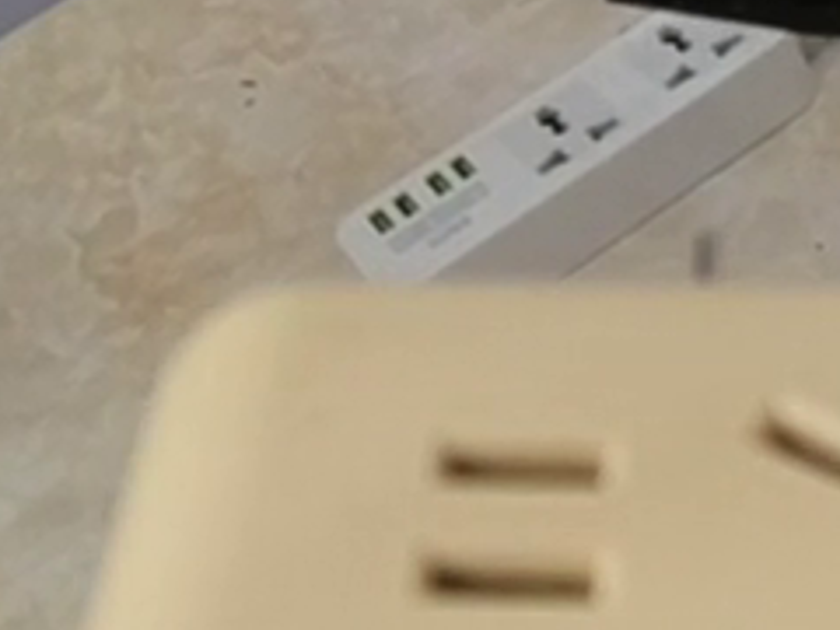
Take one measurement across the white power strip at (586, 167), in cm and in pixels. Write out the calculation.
True size ≈ 5.5 cm
Opposite edges: (537, 93), (629, 233)
Size in the image = √((629 − 537)² + (233 − 93)²) = 168 px
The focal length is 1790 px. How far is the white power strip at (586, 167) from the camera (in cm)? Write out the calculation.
Depth = focal length × true size ÷ size in the image = 1790 × 5.5 ÷ 168 = 58.6 cm
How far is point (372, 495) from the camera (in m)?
0.07
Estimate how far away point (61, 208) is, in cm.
67.4
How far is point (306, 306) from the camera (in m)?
0.08
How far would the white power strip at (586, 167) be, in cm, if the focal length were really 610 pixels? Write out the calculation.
Depth = focal length × true size ÷ size in the image = 610 × 5.5 ÷ 168 = 20.0 cm
